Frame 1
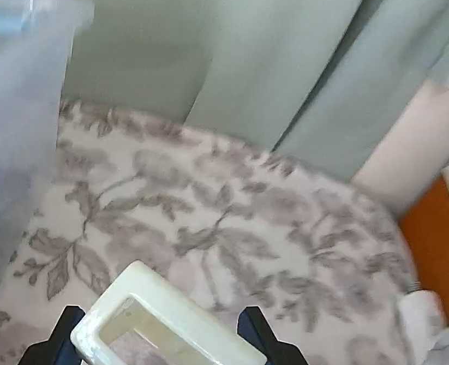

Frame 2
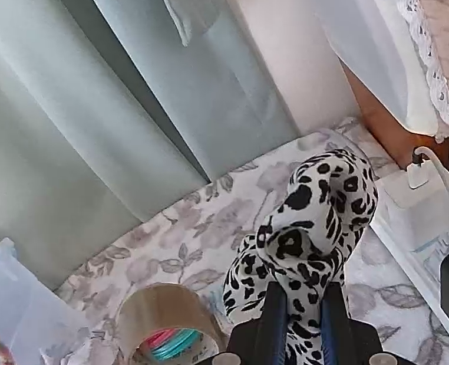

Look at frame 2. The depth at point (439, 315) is 0.20 m.
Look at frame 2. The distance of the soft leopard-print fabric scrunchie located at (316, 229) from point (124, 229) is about 0.45 m.
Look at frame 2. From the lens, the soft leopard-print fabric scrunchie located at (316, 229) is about 0.11 m away.
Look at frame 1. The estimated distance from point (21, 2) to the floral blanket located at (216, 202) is 0.25 m.
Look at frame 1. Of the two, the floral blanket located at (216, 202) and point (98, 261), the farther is the floral blanket located at (216, 202).
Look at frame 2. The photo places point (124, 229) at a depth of 0.51 m.
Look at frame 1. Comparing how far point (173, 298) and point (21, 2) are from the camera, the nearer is point (173, 298).
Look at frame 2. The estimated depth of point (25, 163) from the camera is 0.42 m.
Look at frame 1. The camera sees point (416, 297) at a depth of 0.33 m.
